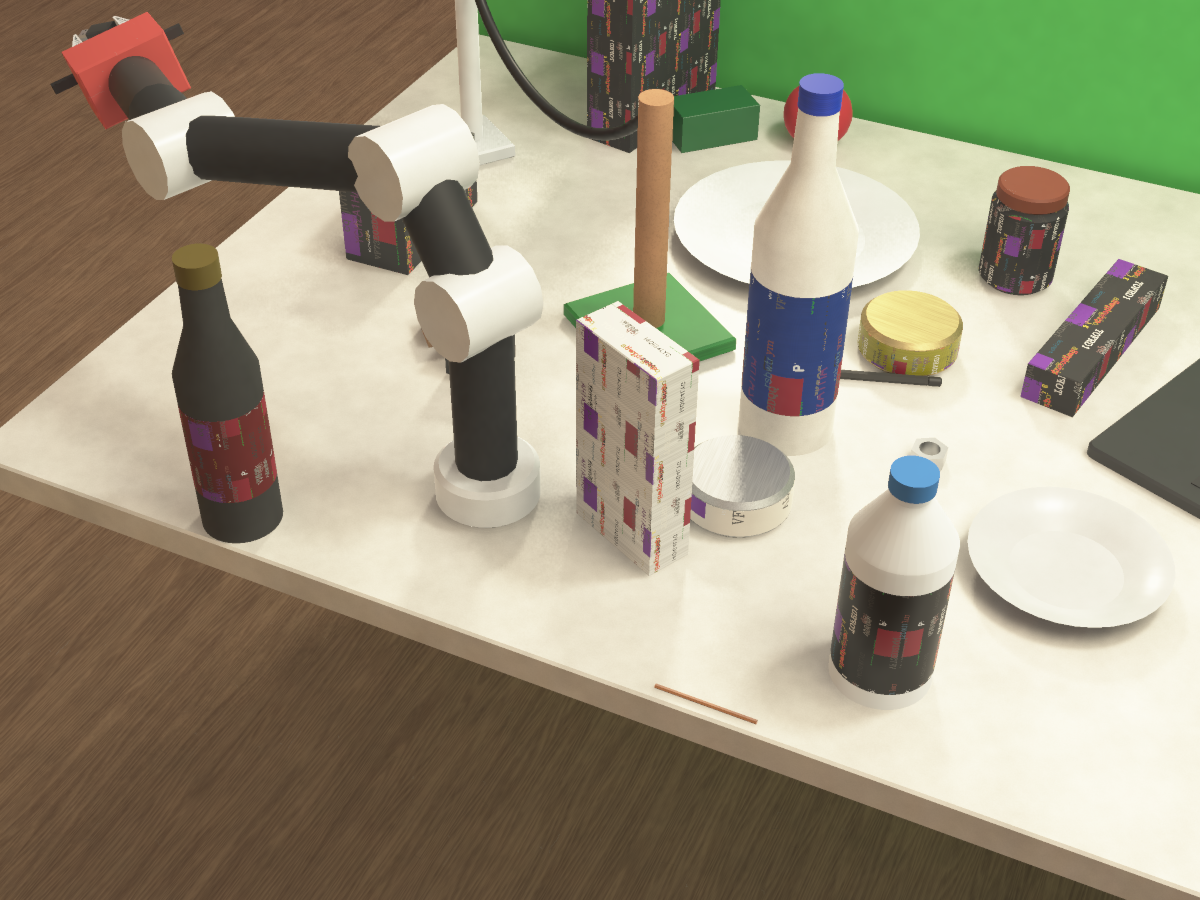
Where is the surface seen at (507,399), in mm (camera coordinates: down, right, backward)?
(-36, -66, -1145)

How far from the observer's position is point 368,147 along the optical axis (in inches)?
41.76

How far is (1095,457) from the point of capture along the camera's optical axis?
125.5 centimetres

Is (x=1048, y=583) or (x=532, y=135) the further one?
(x=532, y=135)

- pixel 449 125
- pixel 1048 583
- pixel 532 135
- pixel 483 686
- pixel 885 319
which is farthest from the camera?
pixel 483 686

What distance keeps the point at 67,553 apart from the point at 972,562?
1486 mm

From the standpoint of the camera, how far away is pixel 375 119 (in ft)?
5.485

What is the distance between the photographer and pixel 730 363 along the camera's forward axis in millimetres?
1353

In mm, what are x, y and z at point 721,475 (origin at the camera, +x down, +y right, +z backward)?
(19, 90, -1190)

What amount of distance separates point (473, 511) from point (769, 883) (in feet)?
2.797

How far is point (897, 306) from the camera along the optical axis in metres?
1.358

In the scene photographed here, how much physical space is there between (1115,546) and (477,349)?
1.602 feet

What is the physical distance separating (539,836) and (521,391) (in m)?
0.760

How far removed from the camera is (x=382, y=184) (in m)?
1.069

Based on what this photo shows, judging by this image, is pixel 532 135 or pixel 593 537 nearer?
pixel 593 537

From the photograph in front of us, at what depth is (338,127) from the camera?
110.1cm

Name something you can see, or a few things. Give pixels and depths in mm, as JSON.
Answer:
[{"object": "box", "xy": [635, 435], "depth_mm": 1092}, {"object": "pencil", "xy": [891, 378], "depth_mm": 1329}]

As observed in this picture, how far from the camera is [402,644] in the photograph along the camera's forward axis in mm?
2124
